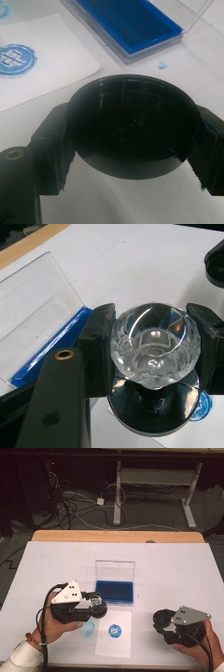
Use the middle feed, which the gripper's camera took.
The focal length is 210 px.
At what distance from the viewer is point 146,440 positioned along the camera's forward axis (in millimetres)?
196

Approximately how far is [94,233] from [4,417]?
1.618 ft

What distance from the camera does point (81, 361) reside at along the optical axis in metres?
0.07

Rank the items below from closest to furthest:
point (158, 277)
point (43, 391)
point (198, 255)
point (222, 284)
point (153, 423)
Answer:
1. point (43, 391)
2. point (153, 423)
3. point (222, 284)
4. point (158, 277)
5. point (198, 255)

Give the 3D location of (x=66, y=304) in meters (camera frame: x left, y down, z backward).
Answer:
(0.069, -0.049, -0.336)

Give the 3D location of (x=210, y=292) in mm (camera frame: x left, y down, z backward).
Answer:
(-159, -71, -319)

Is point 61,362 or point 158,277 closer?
point 61,362

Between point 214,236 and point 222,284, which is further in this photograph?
point 214,236

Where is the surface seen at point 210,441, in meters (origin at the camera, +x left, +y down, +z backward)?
(-0.093, 0.100, -0.187)

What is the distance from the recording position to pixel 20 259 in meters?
0.44

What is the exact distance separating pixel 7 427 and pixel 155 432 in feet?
0.21

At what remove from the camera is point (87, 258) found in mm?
422

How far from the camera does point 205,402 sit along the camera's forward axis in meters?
0.21

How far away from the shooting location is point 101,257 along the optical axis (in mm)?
419

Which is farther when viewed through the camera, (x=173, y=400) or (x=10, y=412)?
(x=173, y=400)

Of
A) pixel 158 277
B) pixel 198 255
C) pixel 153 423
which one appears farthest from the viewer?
pixel 198 255

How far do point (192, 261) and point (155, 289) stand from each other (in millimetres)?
111

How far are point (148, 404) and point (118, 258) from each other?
359 millimetres

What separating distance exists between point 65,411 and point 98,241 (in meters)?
0.47

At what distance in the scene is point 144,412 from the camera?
0.335 ft

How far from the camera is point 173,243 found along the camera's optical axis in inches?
16.78

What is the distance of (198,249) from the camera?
0.40 meters

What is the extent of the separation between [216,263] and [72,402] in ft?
0.79
